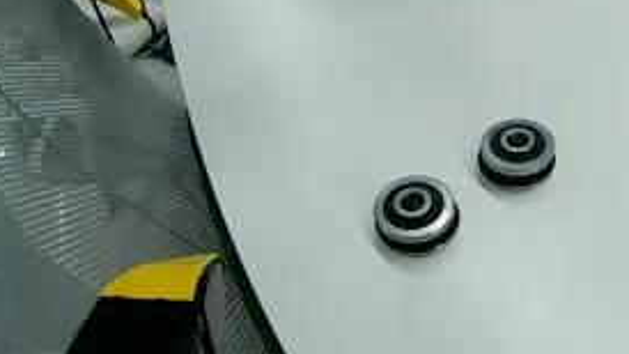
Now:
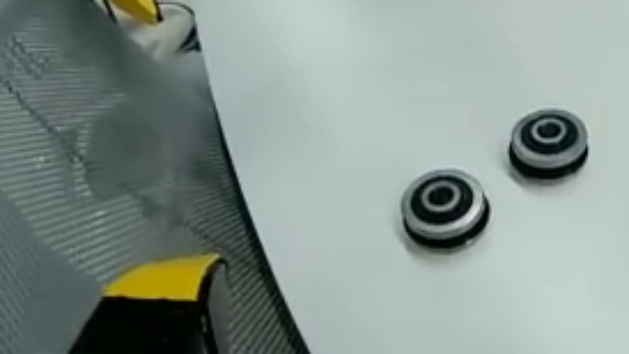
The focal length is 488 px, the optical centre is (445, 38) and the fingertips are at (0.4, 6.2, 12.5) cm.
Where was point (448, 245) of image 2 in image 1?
[419, 249]
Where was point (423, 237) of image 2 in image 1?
[395, 242]
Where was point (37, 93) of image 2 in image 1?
[17, 86]
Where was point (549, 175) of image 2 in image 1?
[518, 183]
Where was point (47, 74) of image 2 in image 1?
[27, 68]
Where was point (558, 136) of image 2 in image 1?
[527, 145]
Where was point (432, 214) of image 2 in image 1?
[404, 219]
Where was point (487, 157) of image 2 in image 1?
[457, 164]
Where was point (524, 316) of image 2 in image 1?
[493, 319]
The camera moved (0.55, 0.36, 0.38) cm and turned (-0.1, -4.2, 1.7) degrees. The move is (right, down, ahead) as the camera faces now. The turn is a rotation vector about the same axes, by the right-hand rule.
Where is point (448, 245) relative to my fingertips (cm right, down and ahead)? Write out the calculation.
In image 1: (419, 249)
Lens distortion: too large to triangulate
Depth by eye: about 21.7 cm
Right of the camera: about 0.1 cm
Down from the camera: about 9.8 cm
Offset = (right, down, depth) - fingertips = (0.1, 9.8, 21.7) - (0.4, 6.2, 12.5) = (-0.3, 3.6, 9.2) cm
Is that point where the fingertips would close? no
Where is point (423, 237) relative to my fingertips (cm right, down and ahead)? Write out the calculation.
In image 1: (395, 242)
Lens distortion: too large to triangulate
Depth by eye: about 21.8 cm
Right of the camera: about -1.1 cm
Down from the camera: about 9.4 cm
Offset = (right, down, depth) - fingertips = (-1.1, 9.4, 21.8) - (0.4, 6.2, 12.5) = (-1.5, 3.2, 9.3) cm
Is that point where the fingertips would close? no
